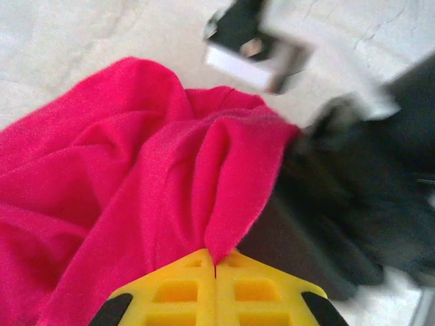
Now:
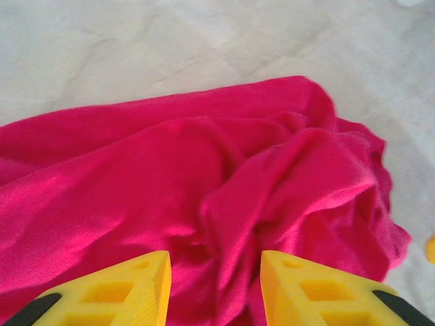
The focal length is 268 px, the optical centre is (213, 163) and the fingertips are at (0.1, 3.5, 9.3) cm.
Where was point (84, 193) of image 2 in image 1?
out of view
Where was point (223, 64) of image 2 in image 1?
[17, 87]
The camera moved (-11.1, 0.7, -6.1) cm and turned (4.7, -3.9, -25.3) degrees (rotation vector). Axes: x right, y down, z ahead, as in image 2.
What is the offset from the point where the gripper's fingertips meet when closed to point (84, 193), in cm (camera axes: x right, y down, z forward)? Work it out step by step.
Same point in image 1: out of view, so can't triangulate
Estimated depth ≈ 17.9 cm
Right of the camera = (x - centre x) * depth / focal length = (84 - 213) * 17.9 / 268 = -8.6 cm
Down from the camera = (y - centre y) * depth / focal length = (193 - 163) * 17.9 / 268 = 2.0 cm
From the fingertips = (right, down, depth) - fingertips = (-8.6, 2.0, 17.9) - (0.1, 3.5, 9.3) = (-8.7, -1.5, 8.6) cm
Would closing now pinch that exact spot? no
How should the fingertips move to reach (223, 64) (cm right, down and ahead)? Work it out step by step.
Same point in image 1: (17, 87)
Lens distortion: small
Without the rotation = (17, 87) rotated by (-4.7, 3.9, 25.3) degrees = (91, 45)
Shift in x = 91 - 223 = -132 px
Pixels from centre = 91 - 213 = -122 px
Depth = (focal length * move right - pixels from centre * move ahead) / shift = (268 * (-11.1) - (-122) * (-6.1)) / (-132) = (-2974.8 - 744.2) / (-132) = -3719 / (-132) = 28.2 cm
Right of the camera = (x - centre x) * depth / focal length = (223 - 213) * 28.2 / 268 = 1.1 cm
Down from the camera = (y - centre y) * depth / focal length = (64 - 163) * 28.2 / 268 = -10.4 cm
From the fingertips = (right, down, depth) - fingertips = (1.1, -10.4, 28.2) - (0.1, 3.5, 9.3) = (1.0, -13.9, 18.9) cm
Would closing now pinch that exact spot? no
